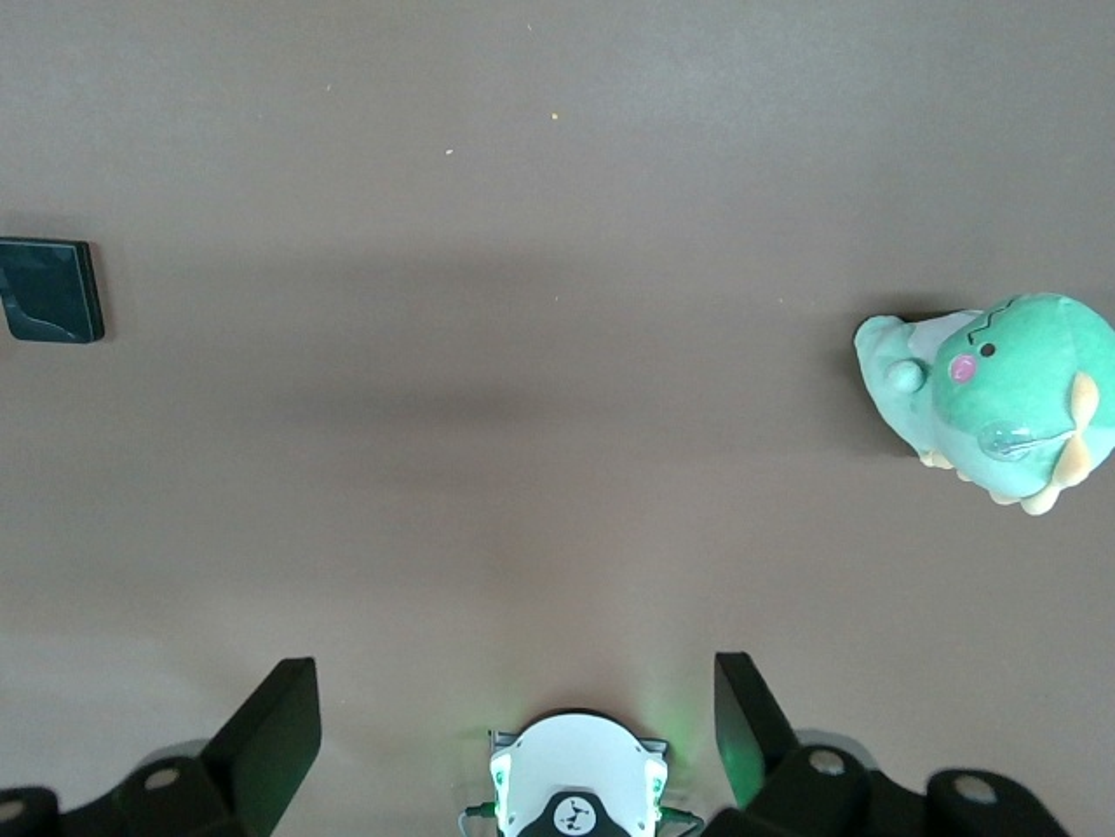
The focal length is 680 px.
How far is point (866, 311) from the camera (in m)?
0.534
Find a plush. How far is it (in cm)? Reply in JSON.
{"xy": [1000, 393], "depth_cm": 38.6}
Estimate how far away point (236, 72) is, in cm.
49.4
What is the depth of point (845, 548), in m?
0.613
